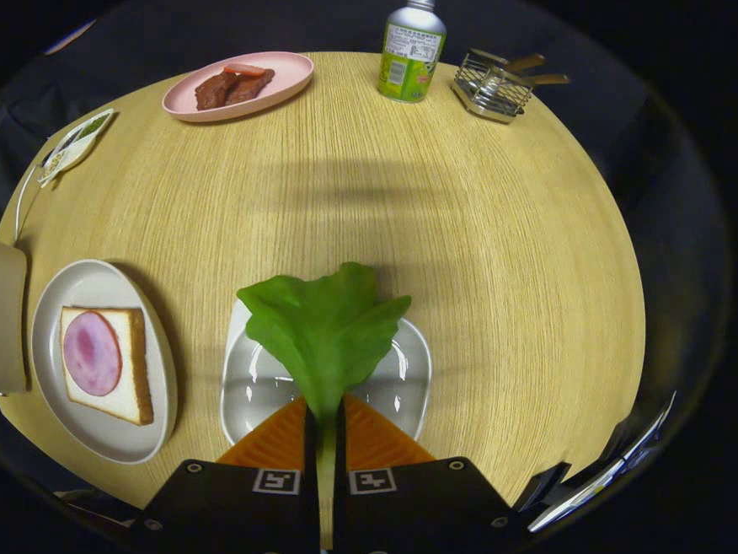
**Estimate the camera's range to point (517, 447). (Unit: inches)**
7.1 in

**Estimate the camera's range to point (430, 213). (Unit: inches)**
9.1 in

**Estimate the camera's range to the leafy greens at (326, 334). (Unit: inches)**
6.1 in

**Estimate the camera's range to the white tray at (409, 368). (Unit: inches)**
7.4 in

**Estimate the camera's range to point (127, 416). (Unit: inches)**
5.0 in

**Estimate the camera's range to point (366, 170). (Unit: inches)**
9.4 in

